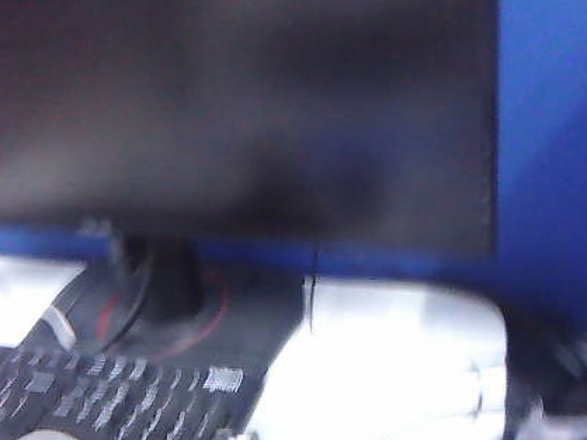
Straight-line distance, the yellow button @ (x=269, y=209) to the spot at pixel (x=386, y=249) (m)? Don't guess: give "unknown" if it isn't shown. unknown
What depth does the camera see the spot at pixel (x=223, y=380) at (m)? 0.498 m.
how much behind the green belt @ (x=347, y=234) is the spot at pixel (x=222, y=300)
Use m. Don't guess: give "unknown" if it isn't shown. unknown
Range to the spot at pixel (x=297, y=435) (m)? 0.496 m.
